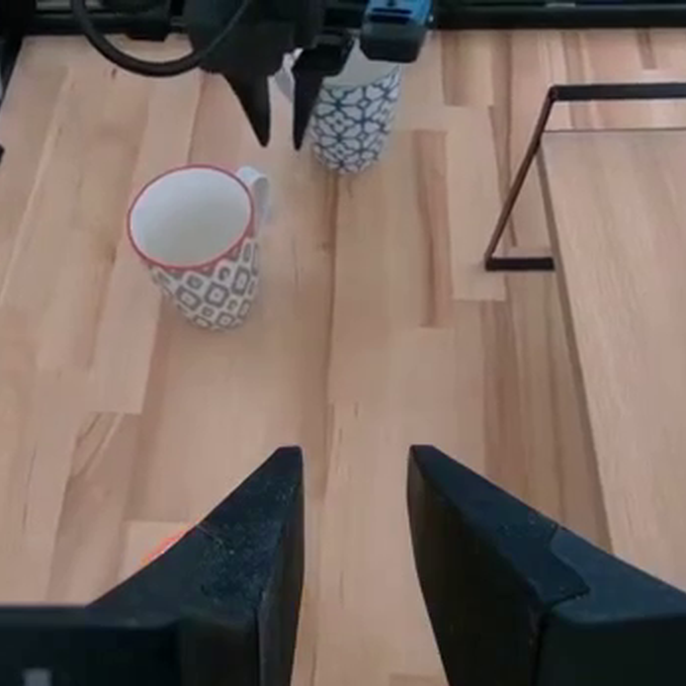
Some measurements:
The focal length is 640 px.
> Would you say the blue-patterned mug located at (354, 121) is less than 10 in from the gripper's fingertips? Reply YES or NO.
NO
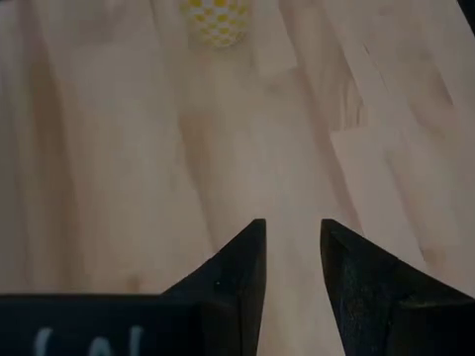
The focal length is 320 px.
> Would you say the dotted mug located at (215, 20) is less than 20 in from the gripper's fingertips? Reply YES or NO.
YES
